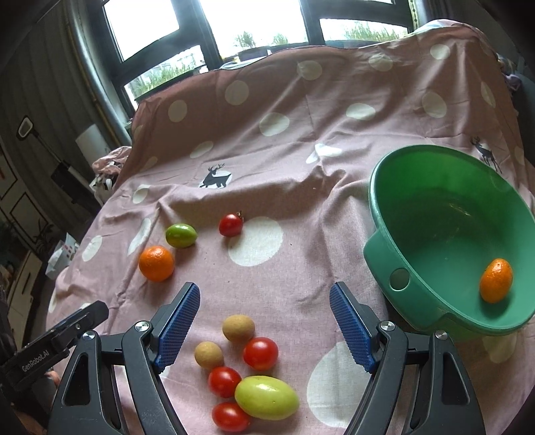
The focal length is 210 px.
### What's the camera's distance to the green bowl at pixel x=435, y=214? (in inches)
7 inches

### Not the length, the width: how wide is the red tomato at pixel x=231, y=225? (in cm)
3 centimeters

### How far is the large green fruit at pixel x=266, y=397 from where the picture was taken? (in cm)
10 centimeters

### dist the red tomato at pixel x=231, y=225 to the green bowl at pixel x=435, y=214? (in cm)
25 centimeters

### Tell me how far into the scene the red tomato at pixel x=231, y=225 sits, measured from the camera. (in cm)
25 centimeters

